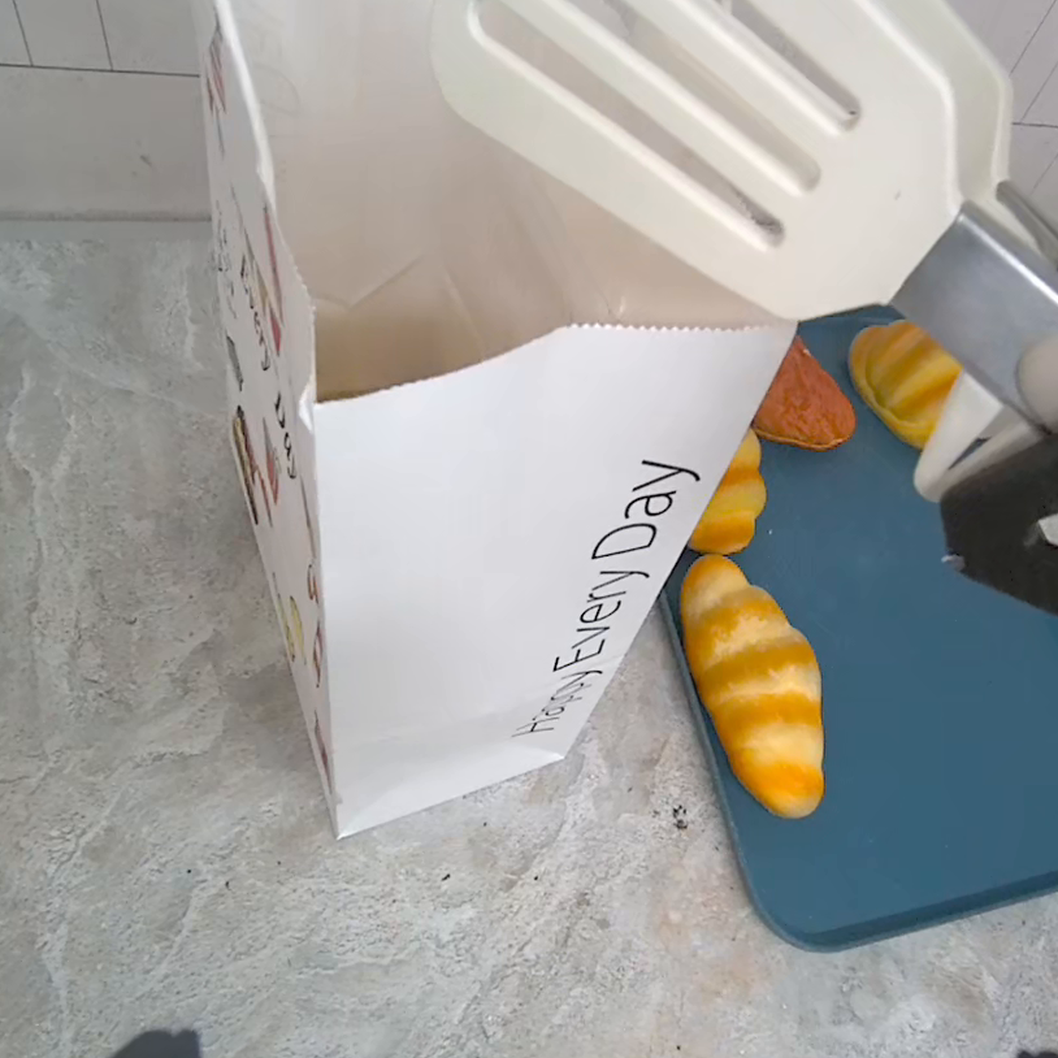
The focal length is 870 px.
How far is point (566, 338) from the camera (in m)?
0.174
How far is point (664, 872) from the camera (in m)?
0.413
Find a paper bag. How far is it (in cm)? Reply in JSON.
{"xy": [498, 381], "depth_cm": 17.5}
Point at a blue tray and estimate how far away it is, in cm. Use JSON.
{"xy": [992, 771], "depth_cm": 48.2}
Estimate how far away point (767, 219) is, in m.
0.142
